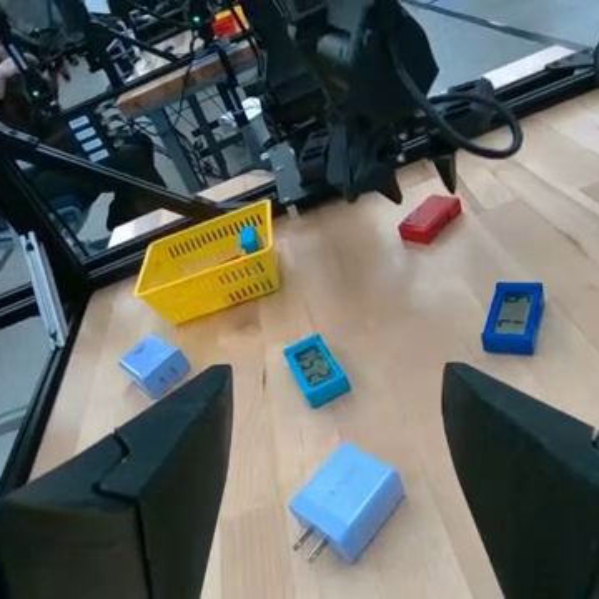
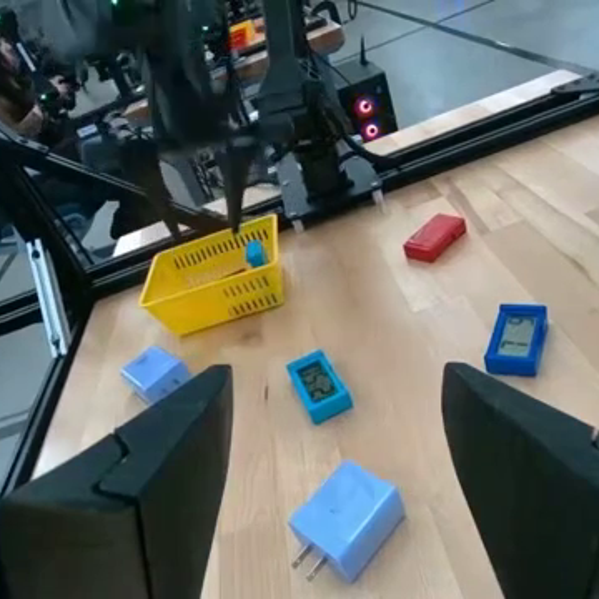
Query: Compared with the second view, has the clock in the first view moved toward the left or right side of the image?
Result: Left
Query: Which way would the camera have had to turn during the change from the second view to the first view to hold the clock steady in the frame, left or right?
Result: Left
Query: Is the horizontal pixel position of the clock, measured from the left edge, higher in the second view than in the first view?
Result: Yes
